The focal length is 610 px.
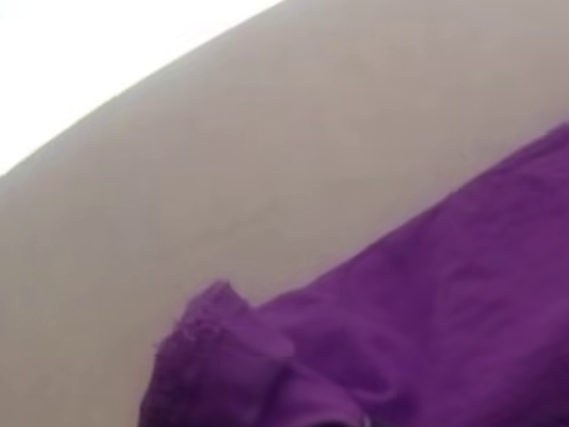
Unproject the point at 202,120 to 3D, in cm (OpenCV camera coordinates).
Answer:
(-4.1, -4.7, 29.8)

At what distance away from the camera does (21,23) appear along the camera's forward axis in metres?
0.454

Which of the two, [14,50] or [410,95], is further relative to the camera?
[14,50]

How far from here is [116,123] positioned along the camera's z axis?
0.330 meters

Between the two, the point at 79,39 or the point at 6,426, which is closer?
the point at 6,426

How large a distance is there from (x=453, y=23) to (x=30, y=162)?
25.4 cm

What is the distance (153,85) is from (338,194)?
0.155 metres

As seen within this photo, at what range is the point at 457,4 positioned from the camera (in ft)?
0.909

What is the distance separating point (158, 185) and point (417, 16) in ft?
0.485

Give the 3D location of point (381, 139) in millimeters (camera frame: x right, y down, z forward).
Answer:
(39, -30, 243)

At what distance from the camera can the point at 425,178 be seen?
22.2 cm

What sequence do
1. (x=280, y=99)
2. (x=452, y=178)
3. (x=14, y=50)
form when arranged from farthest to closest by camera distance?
(x=14, y=50), (x=280, y=99), (x=452, y=178)

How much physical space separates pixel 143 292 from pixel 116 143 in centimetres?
10.5

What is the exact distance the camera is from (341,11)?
0.308 metres

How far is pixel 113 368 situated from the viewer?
0.755 ft

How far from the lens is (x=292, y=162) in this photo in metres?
0.255

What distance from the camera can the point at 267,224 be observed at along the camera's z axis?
24.0 cm

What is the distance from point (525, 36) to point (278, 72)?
0.120m

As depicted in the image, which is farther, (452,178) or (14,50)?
(14,50)

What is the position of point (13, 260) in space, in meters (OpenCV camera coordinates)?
(-0.145, 0.022, 0.300)

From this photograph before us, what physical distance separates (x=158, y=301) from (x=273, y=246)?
0.052m

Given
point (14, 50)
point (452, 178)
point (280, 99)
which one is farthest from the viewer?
point (14, 50)

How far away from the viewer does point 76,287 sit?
0.876ft
